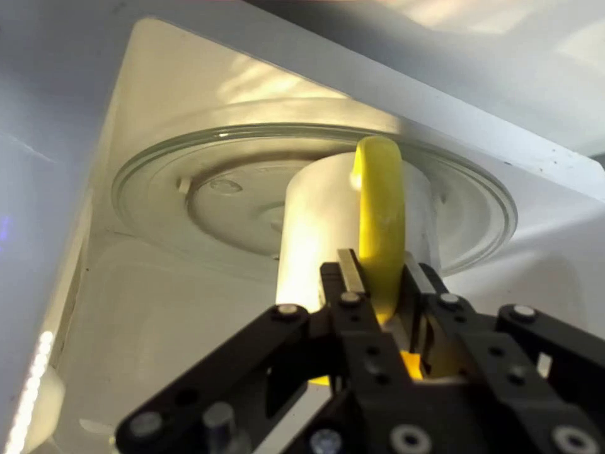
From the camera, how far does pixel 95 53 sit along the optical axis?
143 millimetres

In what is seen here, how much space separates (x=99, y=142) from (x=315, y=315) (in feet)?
0.287

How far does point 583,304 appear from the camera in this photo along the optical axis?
0.898 ft

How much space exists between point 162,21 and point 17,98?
6.0cm

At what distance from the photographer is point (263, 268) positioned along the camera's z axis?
404 millimetres

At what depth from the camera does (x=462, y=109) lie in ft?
0.748

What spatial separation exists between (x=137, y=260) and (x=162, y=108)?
0.207 m

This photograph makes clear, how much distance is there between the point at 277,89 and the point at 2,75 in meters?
0.103

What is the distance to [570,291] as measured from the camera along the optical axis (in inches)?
11.15

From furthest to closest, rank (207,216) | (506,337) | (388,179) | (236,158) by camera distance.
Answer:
(207,216)
(236,158)
(388,179)
(506,337)

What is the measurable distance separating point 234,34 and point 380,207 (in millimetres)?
92

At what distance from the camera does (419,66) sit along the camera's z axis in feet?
0.748

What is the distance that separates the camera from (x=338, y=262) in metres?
0.160

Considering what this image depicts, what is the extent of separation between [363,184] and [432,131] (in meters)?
0.069

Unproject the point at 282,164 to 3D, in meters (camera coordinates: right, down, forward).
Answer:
(-0.011, -0.035, 0.241)

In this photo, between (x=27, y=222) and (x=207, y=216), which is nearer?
(x=27, y=222)

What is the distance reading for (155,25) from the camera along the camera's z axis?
0.160 m

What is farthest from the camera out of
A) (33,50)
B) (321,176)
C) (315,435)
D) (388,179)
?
(321,176)

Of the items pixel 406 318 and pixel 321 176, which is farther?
pixel 321 176

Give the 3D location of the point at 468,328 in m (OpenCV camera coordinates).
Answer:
(0.044, 0.027, 0.115)

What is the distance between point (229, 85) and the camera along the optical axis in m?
0.190

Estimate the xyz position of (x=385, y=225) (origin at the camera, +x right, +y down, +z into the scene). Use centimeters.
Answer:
(3.0, -0.1, 15.6)

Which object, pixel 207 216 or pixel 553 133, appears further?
pixel 207 216
